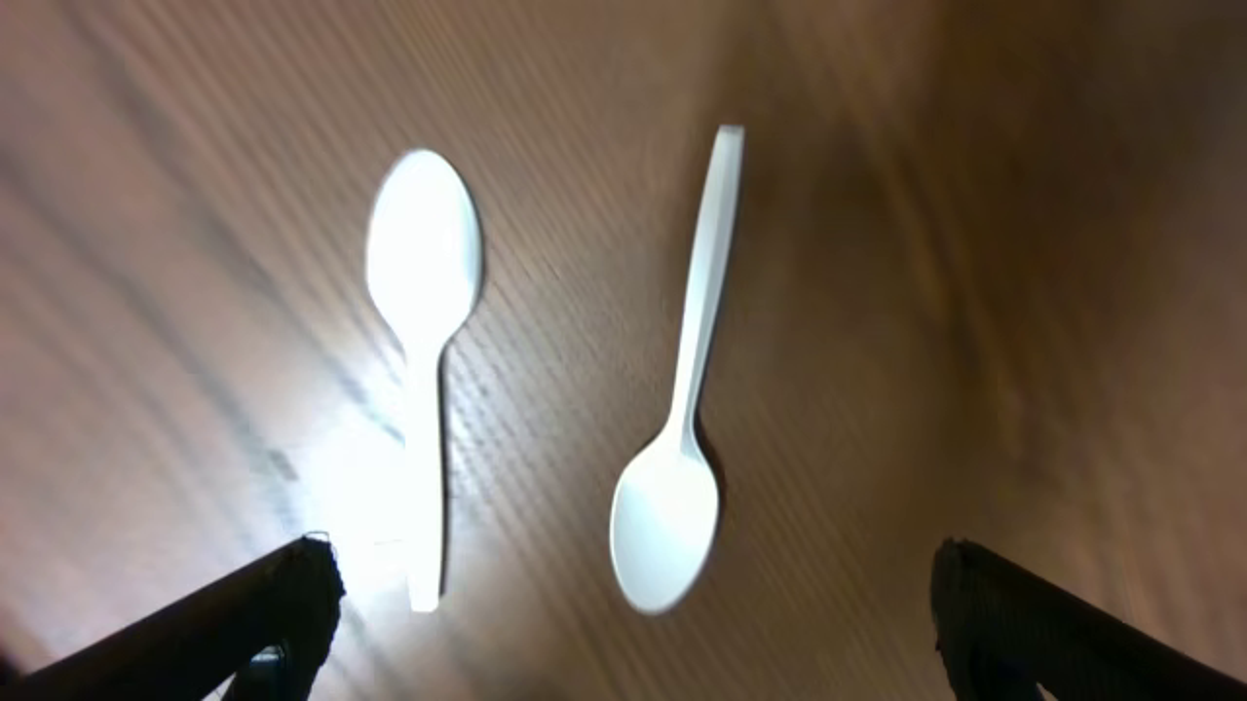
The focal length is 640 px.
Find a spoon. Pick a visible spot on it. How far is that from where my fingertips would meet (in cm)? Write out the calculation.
Where the fingertips would meet: at (622, 575), depth ~ 9.5 cm
Spoon: at (665, 509), depth ~ 23.1 cm
Forward = object depth - fingertip depth = 23.1 - 9.5 = 13.6 cm
Right of the fingertips ~ 1.4 cm
Down from the fingertips ~ 2.4 cm
Straight-line distance = sqrt(forward**2 + right**2 + down**2) = sqrt(13.6**2 + 1.4**2 + 2.4**2) = 13.9 cm
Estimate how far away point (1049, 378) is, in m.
0.222
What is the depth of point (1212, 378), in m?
0.221
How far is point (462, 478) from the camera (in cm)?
23.3
